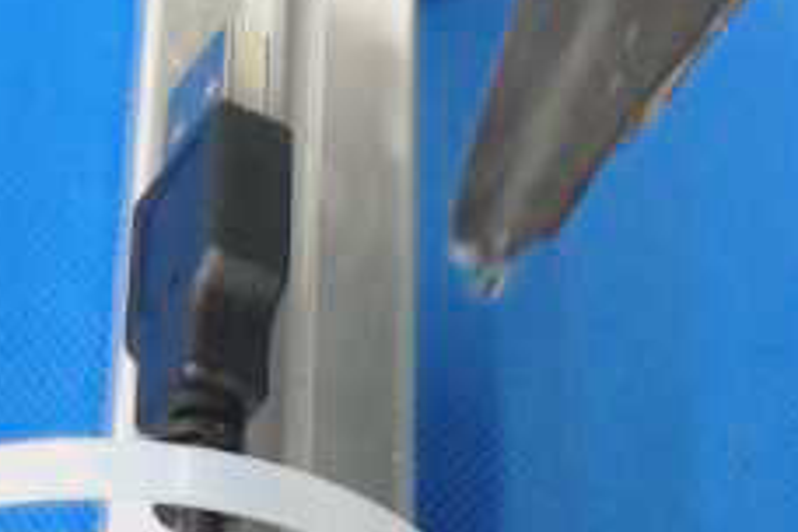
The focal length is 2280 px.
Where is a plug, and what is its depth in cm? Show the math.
Pixel: (208, 253)
Opposite edges: (199, 441), (219, 98)
Apparent span = √((219 − 199)² + (441 − 98)²) = 344 px
Real span ≈ 2.3 cm
Depth = focal length × real span / apparent span = 2280 × 2.3 / 344 = 15.2 cm
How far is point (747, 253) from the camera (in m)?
0.27
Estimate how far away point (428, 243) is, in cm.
26.4
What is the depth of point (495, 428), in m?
0.25
